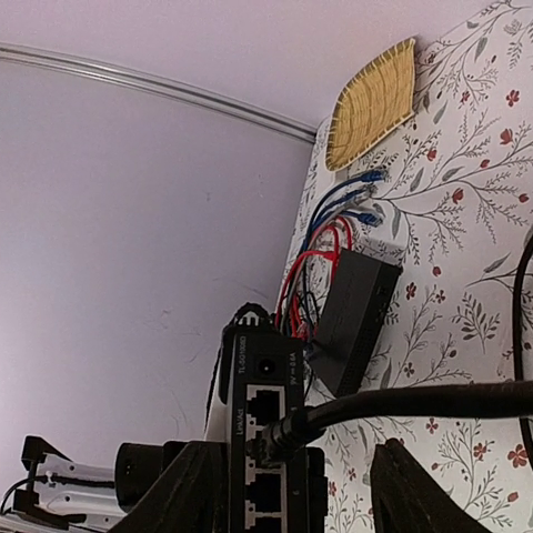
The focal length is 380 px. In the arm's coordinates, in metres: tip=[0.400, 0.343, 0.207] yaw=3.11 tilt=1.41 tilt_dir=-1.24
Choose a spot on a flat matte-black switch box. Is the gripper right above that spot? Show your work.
Flat matte-black switch box: at (262, 383)
Spot straight below the gripper: (292, 458)
Gap right in the picture ≈ -0.018 m
Gap up in the picture ≈ 0.029 m
Picture right, in the arm's axes = (cos(yaw), sin(yaw)) = (cos(3.11), sin(3.11)) = (-1.000, 0.032)
Picture up, in the arm's axes = (-sin(yaw), cos(yaw)) = (-0.032, -1.000)
Move = gap right × picture right + gap up × picture up = -0.018 × (-1.000, 0.032) + 0.029 × (-0.032, -1.000) = (0.017, -0.030) m
Target = tip + move = (0.400, 0.343) + (0.017, -0.030) = (0.417, 0.313) m
Distance to move = √(0.017² + (-0.030)²) = 0.034 m
Lined up (within 0.02 m)? 0.034 ≥ 0.02, so no
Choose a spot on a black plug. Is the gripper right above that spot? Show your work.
Black plug: at (283, 431)
Spot straight below the gripper: (292, 458)
Gap right in the picture ≈ 0.003 m
Gap up in the picture ≈ 0.006 m
Picture right, in the arm's axes = (cos(yaw), sin(yaw)) = (cos(3.11), sin(3.11)) = (-1.000, 0.032)
Picture up, in the arm's axes = (-sin(yaw), cos(yaw)) = (-0.032, -1.000)
Move = gap right × picture right + gap up × picture up = 0.003 × (-1.000, 0.032) + 0.006 × (-0.032, -1.000) = (-0.003, -0.006) m
Target = tip + move = (0.400, 0.343) + (-0.003, -0.006) = (0.397, 0.337) m
Distance to move = √((-0.003)² + (-0.006)²) = 0.007 m
Lined up (within 0.02 m)? 0.007 < 0.02, so yes
